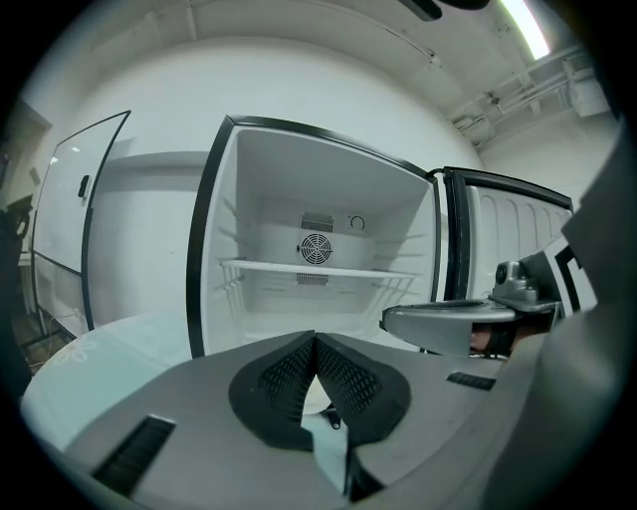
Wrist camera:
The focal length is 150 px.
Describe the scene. A wide, fisheye view shows a small fridge with a white interior and dark edges, its door swung open to the right. Inside are a shelf and a round fan vent on the back wall. Black gripper jaws are in the foreground, another gripper-like device is on the right, and a whiteboard stands to the left in a white-walled room.
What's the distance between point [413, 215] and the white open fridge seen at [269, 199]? Approximately 34.6 cm.
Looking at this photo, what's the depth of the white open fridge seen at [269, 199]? I'd say 36.4 cm.
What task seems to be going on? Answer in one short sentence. A gripper seems to be working at an open fridge, perhaps to put something in it.
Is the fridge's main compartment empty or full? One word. Empty
